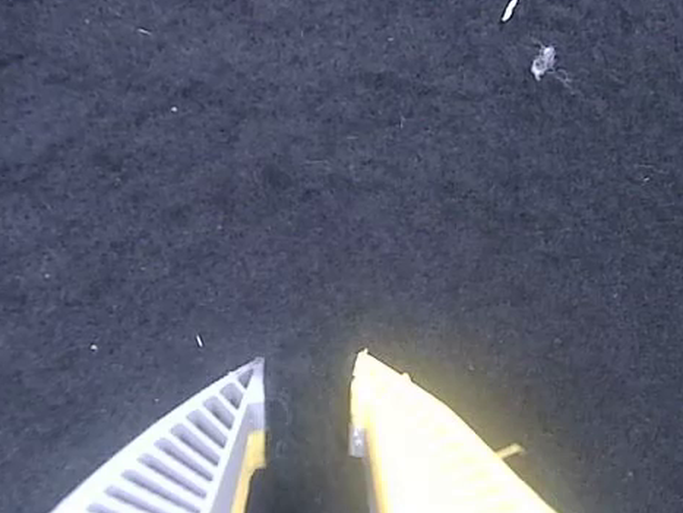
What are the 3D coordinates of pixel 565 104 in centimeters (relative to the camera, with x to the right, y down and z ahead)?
(6.0, -4.1, 18.1)

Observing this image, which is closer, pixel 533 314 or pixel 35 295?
pixel 35 295

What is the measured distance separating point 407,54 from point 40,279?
0.338 feet

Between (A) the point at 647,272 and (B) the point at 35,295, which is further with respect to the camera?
(A) the point at 647,272

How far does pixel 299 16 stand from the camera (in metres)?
0.166

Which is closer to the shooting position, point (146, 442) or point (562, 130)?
point (146, 442)

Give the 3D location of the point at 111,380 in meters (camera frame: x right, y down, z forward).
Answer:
(-0.049, 0.027, 0.142)

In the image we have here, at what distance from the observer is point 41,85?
150mm

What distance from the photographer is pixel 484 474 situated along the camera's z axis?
97 millimetres

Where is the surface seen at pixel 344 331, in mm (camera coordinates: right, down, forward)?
(1, 18, 156)

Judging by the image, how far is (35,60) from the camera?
0.493 feet

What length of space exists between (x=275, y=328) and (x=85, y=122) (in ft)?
0.206

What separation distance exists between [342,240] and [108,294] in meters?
0.055

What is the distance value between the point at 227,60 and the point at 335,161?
3.5cm

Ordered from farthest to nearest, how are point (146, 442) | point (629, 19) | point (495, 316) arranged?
point (629, 19) → point (495, 316) → point (146, 442)

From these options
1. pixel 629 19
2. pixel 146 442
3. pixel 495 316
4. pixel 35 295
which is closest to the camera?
pixel 146 442

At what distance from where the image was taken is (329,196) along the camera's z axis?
0.161 metres

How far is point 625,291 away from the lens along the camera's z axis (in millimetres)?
176

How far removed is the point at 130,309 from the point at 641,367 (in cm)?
12.9

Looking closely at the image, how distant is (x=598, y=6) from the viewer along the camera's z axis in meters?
0.188

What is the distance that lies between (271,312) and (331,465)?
0.123 feet

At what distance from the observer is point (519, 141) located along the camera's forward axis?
0.176m

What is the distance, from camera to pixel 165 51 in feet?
0.516
